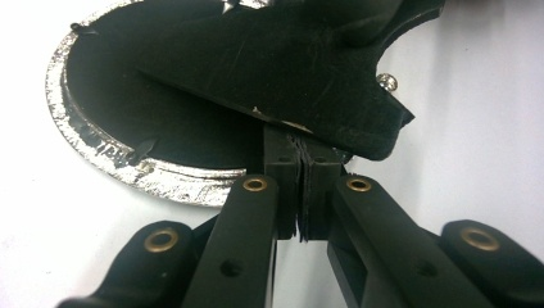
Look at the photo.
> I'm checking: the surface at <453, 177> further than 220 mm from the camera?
no
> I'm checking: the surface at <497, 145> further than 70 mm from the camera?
yes
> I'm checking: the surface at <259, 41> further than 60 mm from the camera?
yes
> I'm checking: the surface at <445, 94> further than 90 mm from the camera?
yes
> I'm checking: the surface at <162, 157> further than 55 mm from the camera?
yes
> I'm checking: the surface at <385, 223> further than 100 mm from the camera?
no
